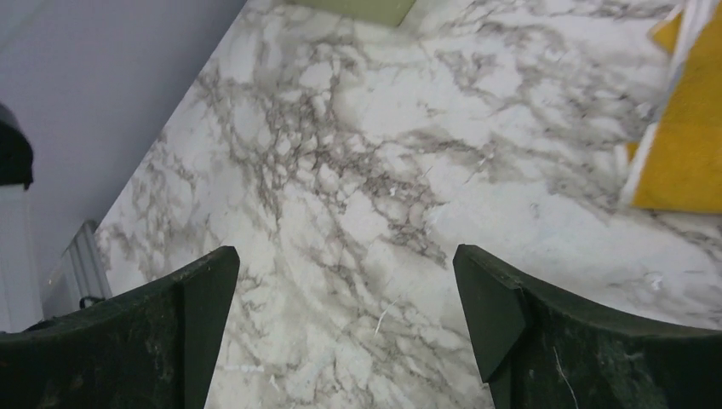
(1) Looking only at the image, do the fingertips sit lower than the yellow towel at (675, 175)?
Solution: yes
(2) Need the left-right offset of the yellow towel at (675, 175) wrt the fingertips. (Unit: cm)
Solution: right by 19.3
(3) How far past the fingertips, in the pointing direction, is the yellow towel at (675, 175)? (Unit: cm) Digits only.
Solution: 7.0
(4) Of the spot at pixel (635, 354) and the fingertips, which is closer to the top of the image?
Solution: the fingertips
